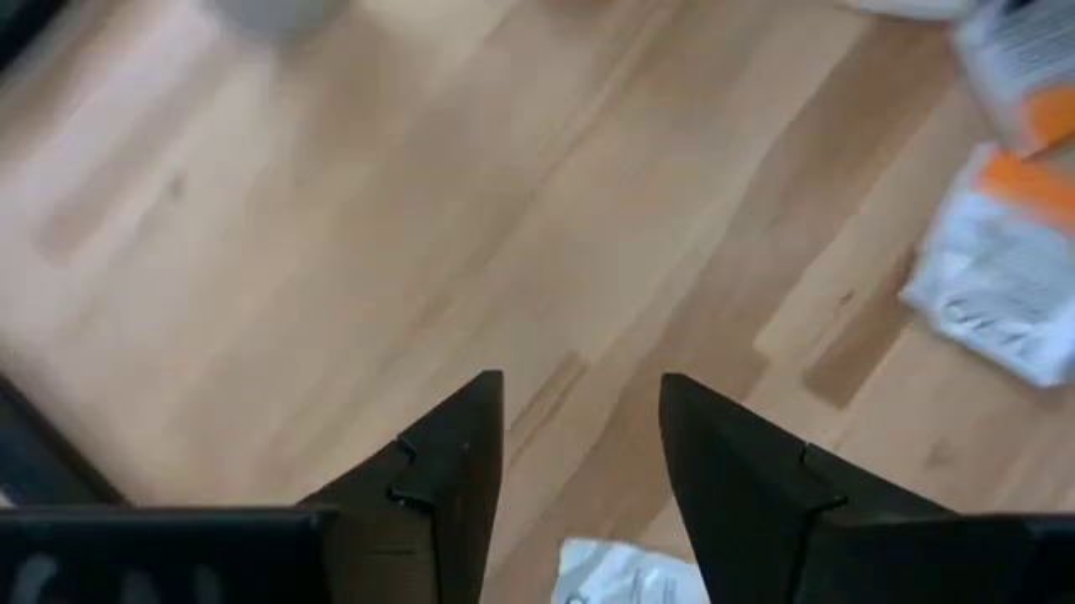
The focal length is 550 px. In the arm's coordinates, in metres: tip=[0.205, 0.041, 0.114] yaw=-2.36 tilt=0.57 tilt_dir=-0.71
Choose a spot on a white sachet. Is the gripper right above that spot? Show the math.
White sachet: at (625, 576)
Spot straight below the gripper: (580, 415)
Error right in the image ≈ 0.018 m
Error up in the image ≈ -0.063 m
Image right, in the arm's axes = (cos(yaw), sin(yaw)) = (cos(-2.36), sin(-2.36)) = (-0.710, -0.704)
Image up, in the arm's axes = (-sin(yaw), cos(yaw)) = (0.704, -0.710)
Move = error right * image right + error up * image up = 0.018 * (-0.710, -0.704) + (-0.063) * (0.704, -0.710) = (-0.057, 0.032) m
Target = tip + move = (0.205, 0.041) + (-0.057, 0.032) = (0.148, 0.073) m
Distance to move = sqrt((-0.057)^2 + 0.032^2) = 0.065 m
Lined up (within 0.02 m)? 0.065 >= 0.02, so no
